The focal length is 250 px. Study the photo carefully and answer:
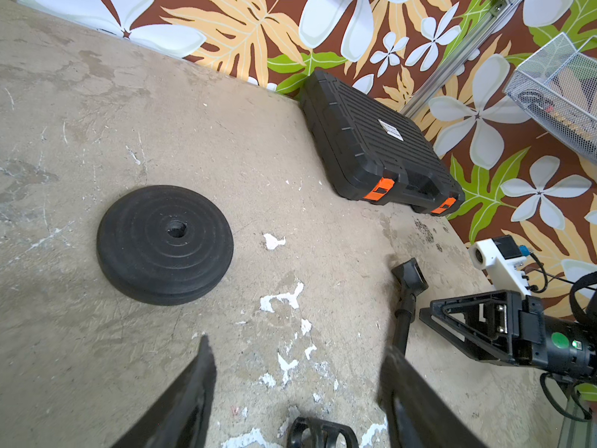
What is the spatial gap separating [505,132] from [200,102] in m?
0.697

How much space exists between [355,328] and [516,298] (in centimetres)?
17.8

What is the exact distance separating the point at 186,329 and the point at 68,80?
0.943ft

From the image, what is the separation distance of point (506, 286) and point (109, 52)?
58.7 cm

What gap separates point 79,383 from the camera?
0.164 meters

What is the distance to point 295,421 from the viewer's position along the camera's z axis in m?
0.212

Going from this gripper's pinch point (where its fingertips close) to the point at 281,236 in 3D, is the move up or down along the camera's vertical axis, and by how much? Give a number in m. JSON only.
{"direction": "up", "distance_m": 0.034}

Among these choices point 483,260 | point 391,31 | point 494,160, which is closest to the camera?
point 483,260

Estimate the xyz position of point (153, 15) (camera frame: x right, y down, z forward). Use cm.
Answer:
(-22.4, -30.2, 38.7)

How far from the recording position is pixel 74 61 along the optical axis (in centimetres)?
29.7

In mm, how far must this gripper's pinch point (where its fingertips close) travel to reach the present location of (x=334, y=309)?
216

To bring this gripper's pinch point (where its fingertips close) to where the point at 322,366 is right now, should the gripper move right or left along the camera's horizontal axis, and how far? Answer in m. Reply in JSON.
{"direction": "right", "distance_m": 0.023}

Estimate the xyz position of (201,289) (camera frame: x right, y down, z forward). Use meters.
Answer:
(-0.085, 0.053, 0.222)

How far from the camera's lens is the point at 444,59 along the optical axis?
681 millimetres

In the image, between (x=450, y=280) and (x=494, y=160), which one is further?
(x=494, y=160)

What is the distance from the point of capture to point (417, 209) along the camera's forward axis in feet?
1.832

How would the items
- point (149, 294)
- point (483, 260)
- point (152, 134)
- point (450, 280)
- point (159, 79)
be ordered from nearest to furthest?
1. point (149, 294)
2. point (152, 134)
3. point (483, 260)
4. point (159, 79)
5. point (450, 280)

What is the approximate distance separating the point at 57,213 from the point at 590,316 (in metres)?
0.521

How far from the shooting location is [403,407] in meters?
0.081

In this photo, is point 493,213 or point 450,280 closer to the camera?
point 450,280

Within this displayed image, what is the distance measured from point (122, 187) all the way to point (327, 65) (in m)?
0.502

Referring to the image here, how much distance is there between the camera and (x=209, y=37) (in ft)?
1.438

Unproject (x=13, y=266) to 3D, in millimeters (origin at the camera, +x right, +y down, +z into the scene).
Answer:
(-197, 27, 178)

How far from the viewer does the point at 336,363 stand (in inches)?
10.45

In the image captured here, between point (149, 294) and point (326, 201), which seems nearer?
point (149, 294)

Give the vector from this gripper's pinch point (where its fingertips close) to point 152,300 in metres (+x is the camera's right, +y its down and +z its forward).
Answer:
(-0.119, 0.008, 0.108)

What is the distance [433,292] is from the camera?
1.419ft
